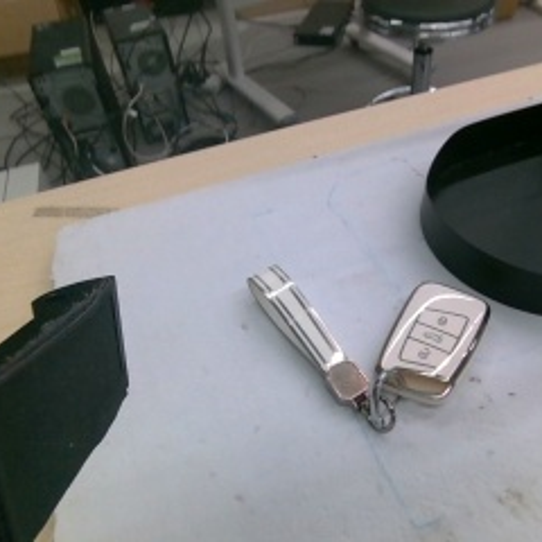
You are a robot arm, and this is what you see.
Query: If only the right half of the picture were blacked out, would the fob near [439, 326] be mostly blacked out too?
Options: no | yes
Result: yes
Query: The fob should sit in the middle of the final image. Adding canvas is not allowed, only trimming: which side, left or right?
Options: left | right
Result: left
